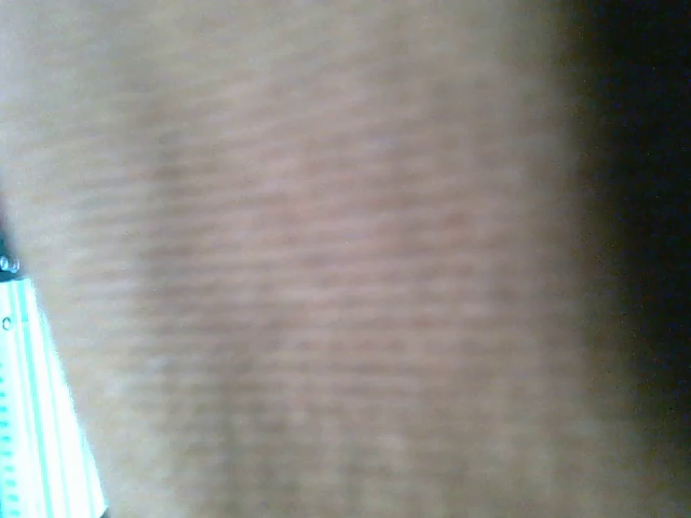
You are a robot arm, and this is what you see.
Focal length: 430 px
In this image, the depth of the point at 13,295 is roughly three hundred four millimetres.
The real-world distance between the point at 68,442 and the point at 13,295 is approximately one hundred sixteen millimetres.
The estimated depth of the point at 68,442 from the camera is two hundred seventy-three millimetres.
